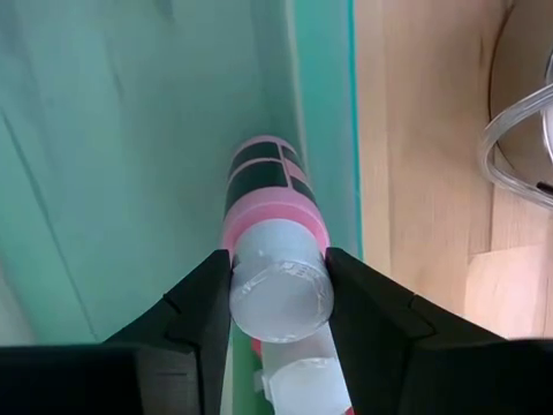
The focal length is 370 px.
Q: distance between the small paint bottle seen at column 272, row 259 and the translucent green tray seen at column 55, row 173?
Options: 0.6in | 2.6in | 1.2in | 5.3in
5.3in

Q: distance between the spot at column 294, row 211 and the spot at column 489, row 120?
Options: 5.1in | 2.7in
5.1in

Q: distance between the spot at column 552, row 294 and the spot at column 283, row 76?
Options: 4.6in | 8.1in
8.1in

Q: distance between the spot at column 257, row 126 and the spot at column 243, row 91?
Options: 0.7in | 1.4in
0.7in

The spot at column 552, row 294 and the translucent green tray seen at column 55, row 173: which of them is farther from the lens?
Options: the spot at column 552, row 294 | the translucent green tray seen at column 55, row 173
the spot at column 552, row 294

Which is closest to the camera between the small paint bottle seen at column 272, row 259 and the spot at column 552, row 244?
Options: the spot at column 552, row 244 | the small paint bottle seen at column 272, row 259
the small paint bottle seen at column 272, row 259

